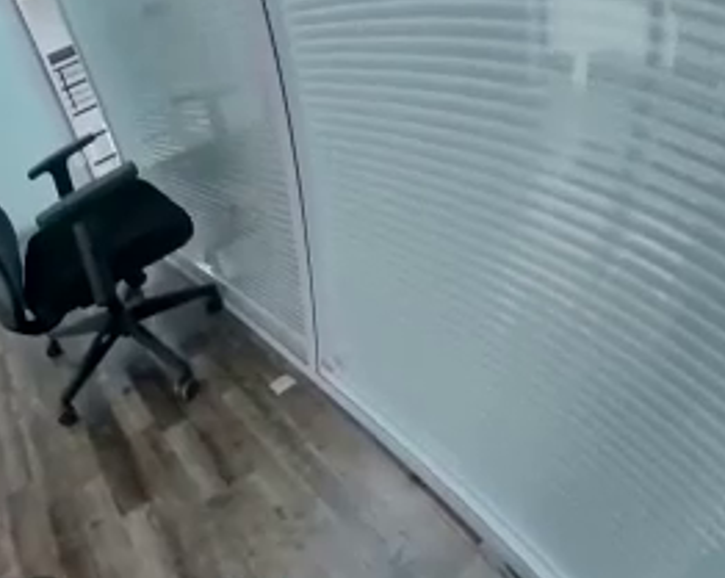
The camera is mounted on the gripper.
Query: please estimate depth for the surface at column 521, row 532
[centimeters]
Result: 75.8 cm.
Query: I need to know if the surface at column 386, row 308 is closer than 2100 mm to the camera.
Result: Yes.
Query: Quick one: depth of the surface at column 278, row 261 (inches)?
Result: 42.3 in.
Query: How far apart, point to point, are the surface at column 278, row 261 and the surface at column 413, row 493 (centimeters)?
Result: 63.7 cm.
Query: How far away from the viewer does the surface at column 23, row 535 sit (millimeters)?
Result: 671 mm.
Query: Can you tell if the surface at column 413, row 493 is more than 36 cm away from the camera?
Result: Yes.
